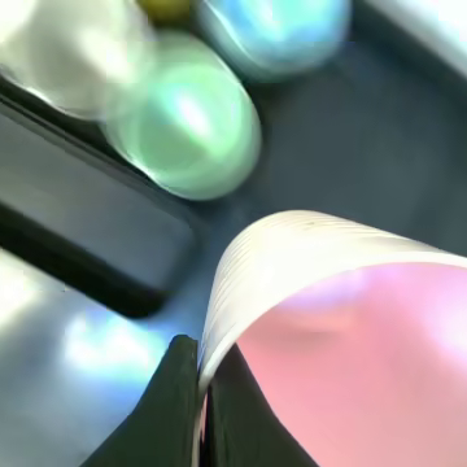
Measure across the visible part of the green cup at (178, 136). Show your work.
Actual size ~ 7.4 cm
Opposite edges: (148, 175), (231, 72)
Size in pixels = sqrt((231 - 148)**2 + (175 - 72)**2) = 132 px
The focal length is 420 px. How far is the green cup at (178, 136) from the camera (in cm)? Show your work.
Distance = focal length * actual size / size in pixels = 420 * 7.4 / 132 = 23.5 cm
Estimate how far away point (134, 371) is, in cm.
33.4
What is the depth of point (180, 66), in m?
0.23
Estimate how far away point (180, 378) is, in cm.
8.1
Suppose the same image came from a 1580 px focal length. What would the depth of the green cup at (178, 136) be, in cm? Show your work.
Distance = focal length * actual size / size in pixels = 1580 * 7.4 / 132 = 88.6 cm
